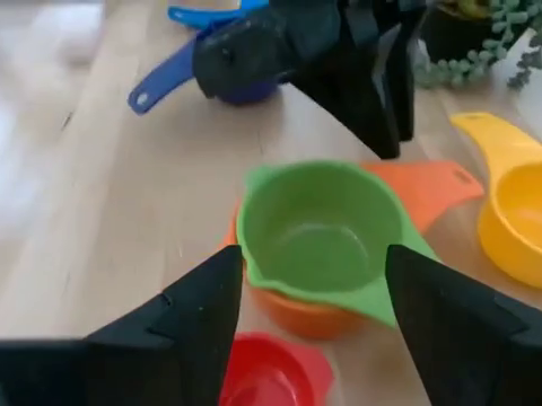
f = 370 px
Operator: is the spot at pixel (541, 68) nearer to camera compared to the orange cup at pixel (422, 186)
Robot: no
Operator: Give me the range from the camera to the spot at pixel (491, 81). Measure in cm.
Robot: 31.9 centimeters.
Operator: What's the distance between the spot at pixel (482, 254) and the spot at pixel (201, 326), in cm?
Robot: The distance is about 20.5 centimeters.
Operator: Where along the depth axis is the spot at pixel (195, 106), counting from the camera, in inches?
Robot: Close to 12.7 inches.
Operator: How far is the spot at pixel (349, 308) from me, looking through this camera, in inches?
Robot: Around 5.8 inches.
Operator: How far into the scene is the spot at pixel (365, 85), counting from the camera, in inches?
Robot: The depth is 7.0 inches.
